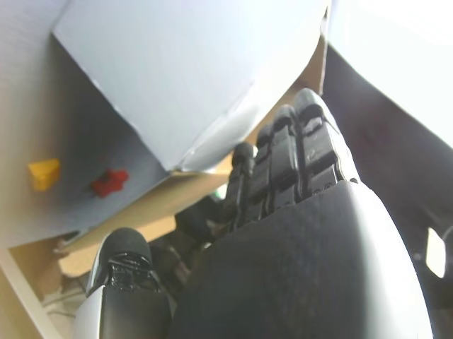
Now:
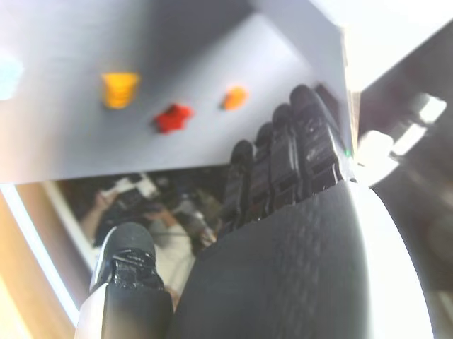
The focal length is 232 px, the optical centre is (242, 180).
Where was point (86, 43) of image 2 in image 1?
[4, 149]
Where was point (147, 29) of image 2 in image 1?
[63, 127]
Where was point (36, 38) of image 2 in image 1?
out of view
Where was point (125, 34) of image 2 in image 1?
[42, 135]
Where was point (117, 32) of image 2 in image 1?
[33, 135]
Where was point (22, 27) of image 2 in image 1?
out of view
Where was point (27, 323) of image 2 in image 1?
out of view
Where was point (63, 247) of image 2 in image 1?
[9, 313]
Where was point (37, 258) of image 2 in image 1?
out of view
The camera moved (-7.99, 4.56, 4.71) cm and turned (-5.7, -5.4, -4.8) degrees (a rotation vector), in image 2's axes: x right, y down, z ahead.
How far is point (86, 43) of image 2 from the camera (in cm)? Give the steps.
In image 1: (4, 149)
Lens distortion: too large to triangulate
Depth ~ 20.4 cm
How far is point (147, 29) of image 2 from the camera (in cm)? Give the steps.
In image 1: (63, 127)
Lens distortion: small
With the camera's turn undone = (63, 127) rotated by (5.7, 5.4, 4.8) degrees = (97, 93)
Disparity in y = 93 - 29 = 64 px
Pixels from centre = 93 - 180 = -87 px
Depth = (focal length * move down - pixels from centre * move ahead) / disparity = (232 * 4.56 - (-87) * 4.71) / 64 = (1057.92 - (-409.77)) / 64 = 1467.69 / 64 = 22.9 cm
